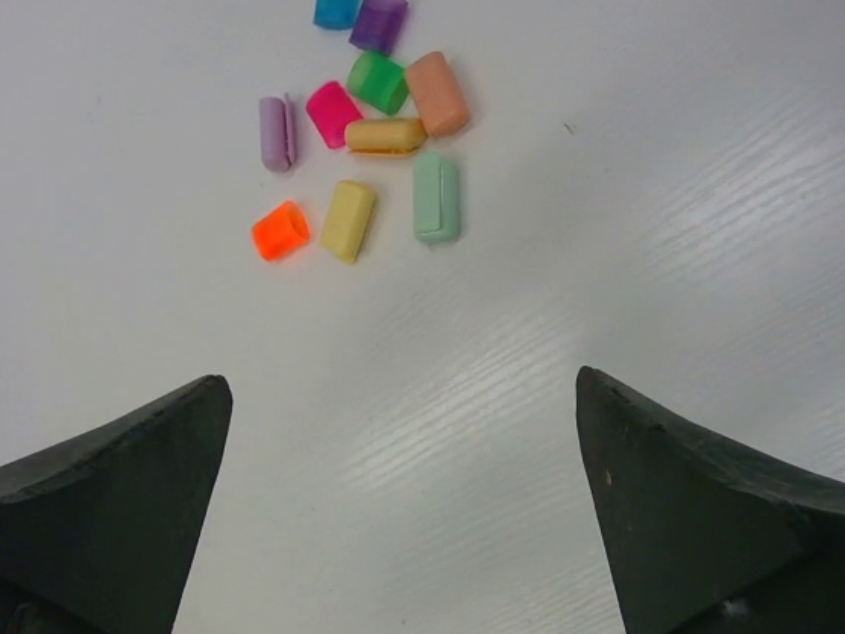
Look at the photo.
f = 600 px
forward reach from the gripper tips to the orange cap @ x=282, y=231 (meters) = 0.179
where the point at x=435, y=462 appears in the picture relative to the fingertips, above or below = below
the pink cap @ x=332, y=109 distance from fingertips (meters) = 0.234
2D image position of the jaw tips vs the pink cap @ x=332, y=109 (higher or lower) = lower
